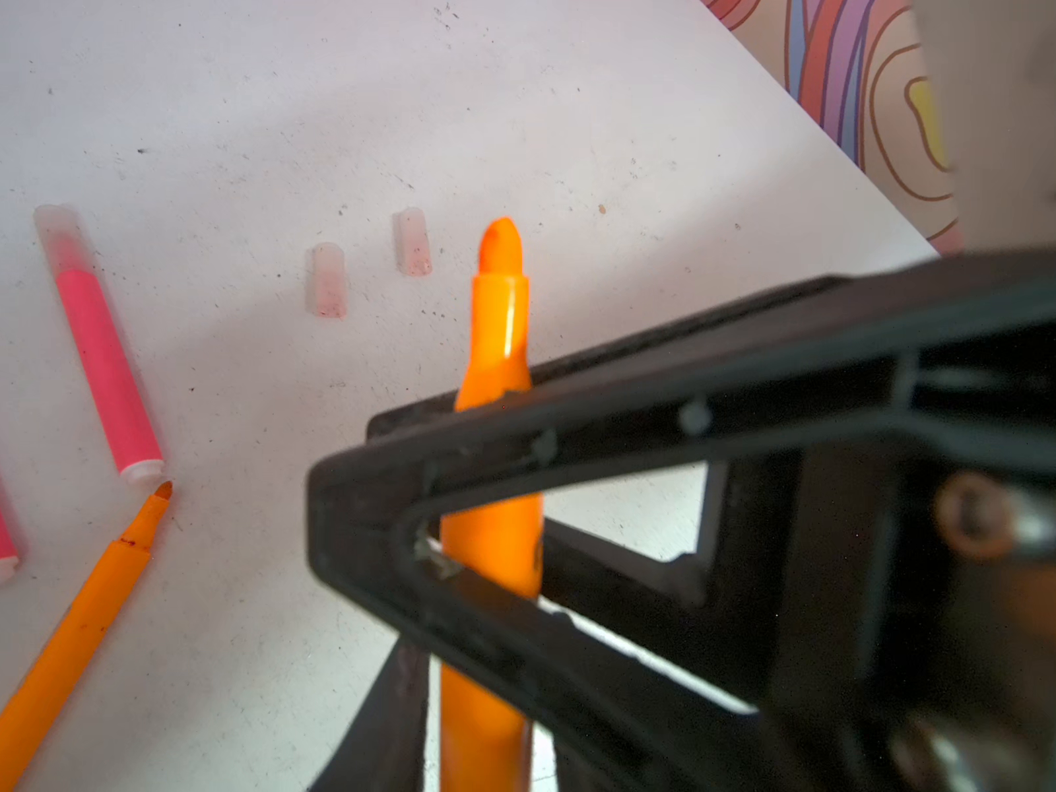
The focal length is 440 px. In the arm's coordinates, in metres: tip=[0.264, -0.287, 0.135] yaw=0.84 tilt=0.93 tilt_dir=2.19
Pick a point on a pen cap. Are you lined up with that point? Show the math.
Pen cap: at (59, 229)
Where the gripper would land if lowered straight down: (410, 625)
Error right in the image: about -0.175 m
Error up in the image: about 0.158 m
Image right, in the arm's axes = (cos(yaw), sin(yaw)) = (cos(0.84), sin(0.84)) = (0.667, 0.745)
Image up, in the arm's axes = (-sin(yaw), cos(yaw)) = (-0.745, 0.667)
Move = error right * image right + error up * image up = -0.175 * (0.667, 0.745) + 0.158 * (-0.745, 0.667) = (-0.234, -0.025) m
Goal = tip + move = (0.264, -0.287) + (-0.234, -0.025) = (0.030, -0.312) m
Distance to move = sqrt((-0.234)^2 + (-0.025)^2) = 0.235 m
Lined up (within 0.02 m)? 0.235 >= 0.02, so no
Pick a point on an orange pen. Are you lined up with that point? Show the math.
Orange pen: at (10, 744)
Where the gripper would land if lowered straight down: (410, 625)
Error right in the image: about -0.131 m
Error up in the image: about -0.030 m
Image right, in the arm's axes = (cos(yaw), sin(yaw)) = (cos(0.84), sin(0.84)) = (0.667, 0.745)
Image up, in the arm's axes = (-sin(yaw), cos(yaw)) = (-0.745, 0.667)
Move = error right * image right + error up * image up = -0.131 * (0.667, 0.745) + (-0.030) * (-0.745, 0.667) = (-0.065, -0.118) m
Goal = tip + move = (0.264, -0.287) + (-0.065, -0.118) = (0.199, -0.405) m
Distance to move = sqrt((-0.065)^2 + (-0.118)^2) = 0.135 m
Lined up (within 0.02 m)? 0.135 >= 0.02, so no
